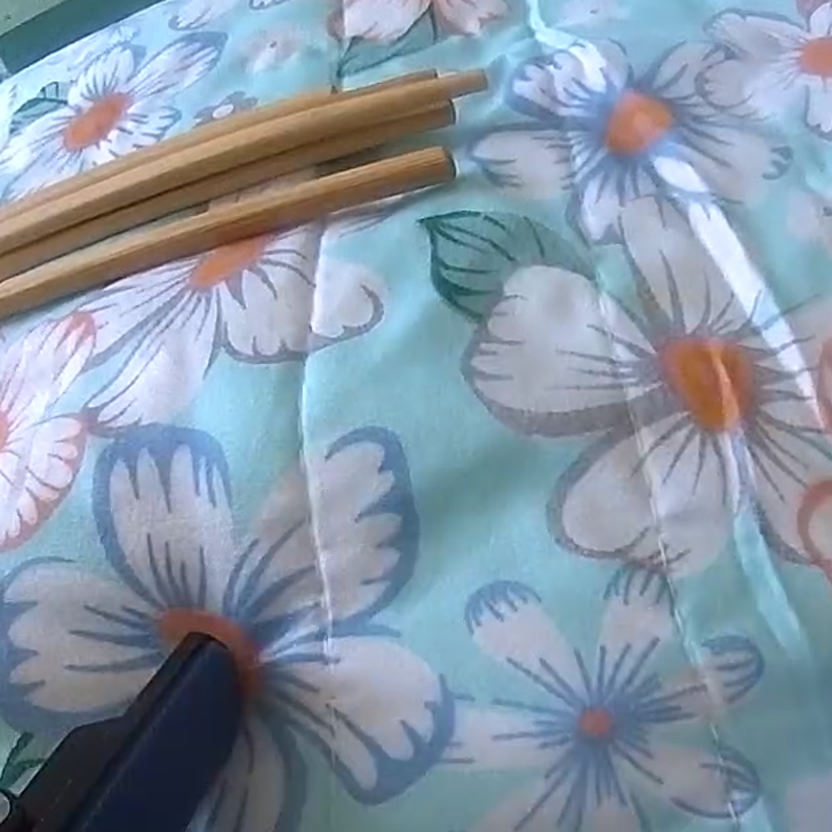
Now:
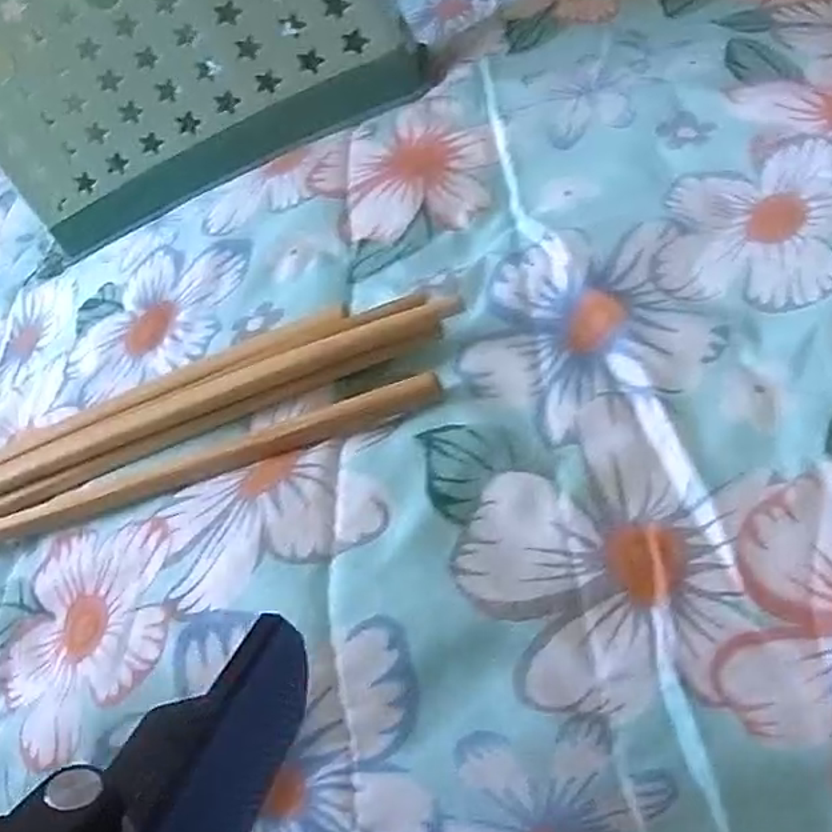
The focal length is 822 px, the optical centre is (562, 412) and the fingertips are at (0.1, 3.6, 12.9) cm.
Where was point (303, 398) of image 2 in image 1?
[276, 181]
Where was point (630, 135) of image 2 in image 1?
out of view
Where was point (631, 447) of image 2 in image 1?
[685, 253]
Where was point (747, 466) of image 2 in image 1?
[821, 288]
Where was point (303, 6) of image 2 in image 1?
out of view
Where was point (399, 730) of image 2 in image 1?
[391, 578]
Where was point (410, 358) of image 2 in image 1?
[412, 139]
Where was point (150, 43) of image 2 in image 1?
out of view
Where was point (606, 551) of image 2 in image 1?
[660, 363]
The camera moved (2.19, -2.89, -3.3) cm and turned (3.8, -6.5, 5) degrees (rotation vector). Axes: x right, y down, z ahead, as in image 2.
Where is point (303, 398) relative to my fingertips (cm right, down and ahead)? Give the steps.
Same point in image 1: (276, 181)
Lens distortion: too large to triangulate
Estimated depth: about 20.5 cm
Right of the camera: about -6.7 cm
Down from the camera: about -0.4 cm
From the fingertips = (right, down, depth) - fingertips = (-6.7, -0.4, 20.5) - (0.1, 3.6, 12.9) = (-6.8, -4.0, 7.6) cm
Between the fingers? no
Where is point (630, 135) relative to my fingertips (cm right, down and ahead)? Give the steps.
Same point in image 1: out of view, so can't triangulate
Estimated depth: about 24.6 cm
Right of the camera: about 2.1 cm
Down from the camera: about -8.7 cm
From the fingertips = (right, down, depth) - fingertips = (2.1, -8.7, 24.6) - (0.1, 3.6, 12.9) = (2.0, -12.3, 11.7) cm
Between the fingers? no
